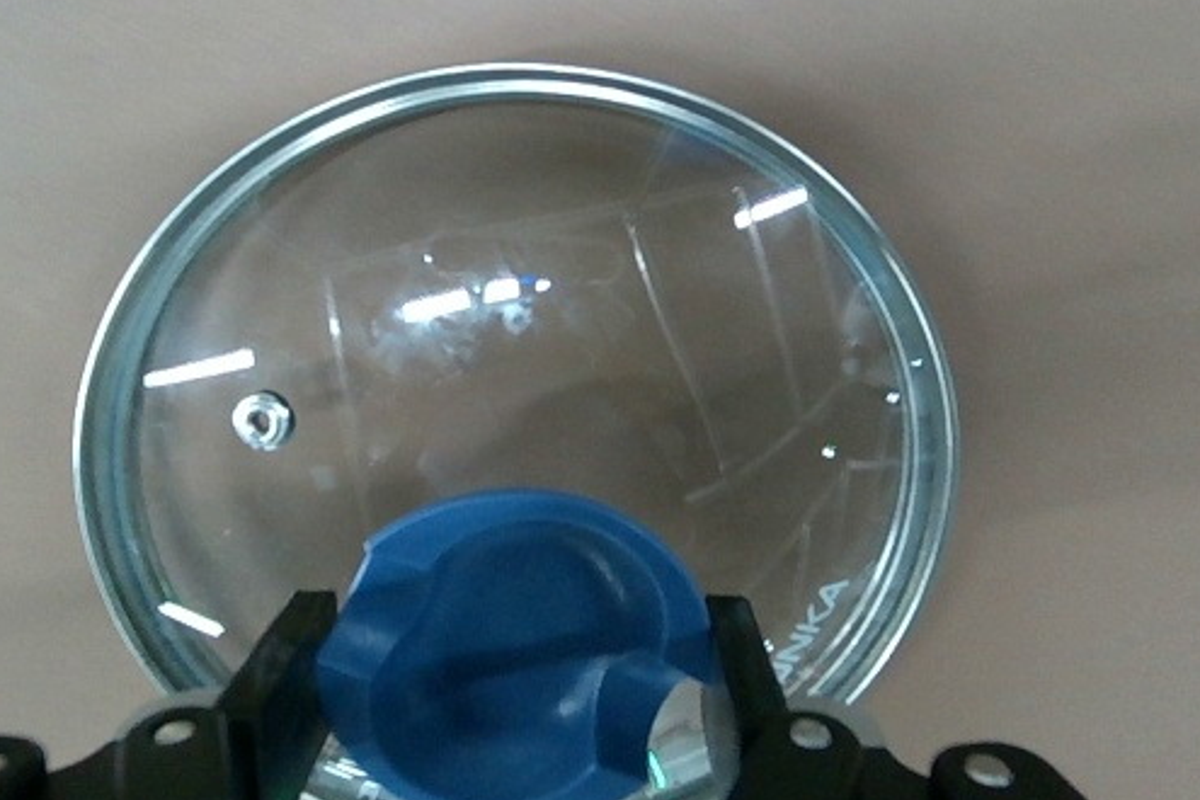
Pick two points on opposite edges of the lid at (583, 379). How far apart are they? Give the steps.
Physical span: about 16.4 cm
Edges: (86, 372), (949, 385)
Apparent span = sqrt((949 - 86)^2 + (385 - 372)^2) = 863 px
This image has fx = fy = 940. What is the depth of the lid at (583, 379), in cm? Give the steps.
Depth = focal length * physical span / apparent span = 940 * 16.4 / 863 = 17.9 cm
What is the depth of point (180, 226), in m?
0.18
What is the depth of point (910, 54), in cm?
16.9
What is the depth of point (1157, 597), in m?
0.20
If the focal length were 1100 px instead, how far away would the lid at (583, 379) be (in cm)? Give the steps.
Depth = focal length * physical span / apparent span = 1100 * 16.4 / 863 = 20.9 cm
